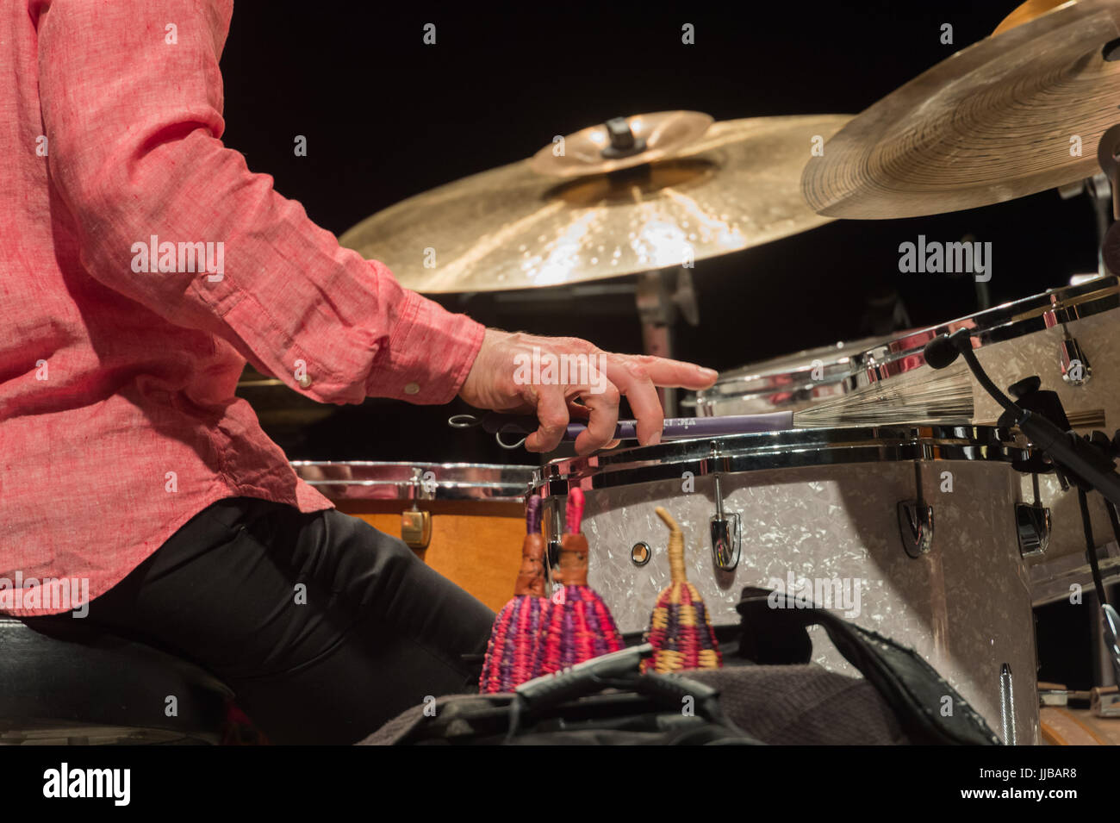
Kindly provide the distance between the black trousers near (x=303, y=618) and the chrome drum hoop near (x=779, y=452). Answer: 15.3 inches
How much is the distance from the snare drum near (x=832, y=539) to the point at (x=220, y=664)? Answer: 18.4 inches
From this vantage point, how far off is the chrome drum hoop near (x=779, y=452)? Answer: 48.4 inches
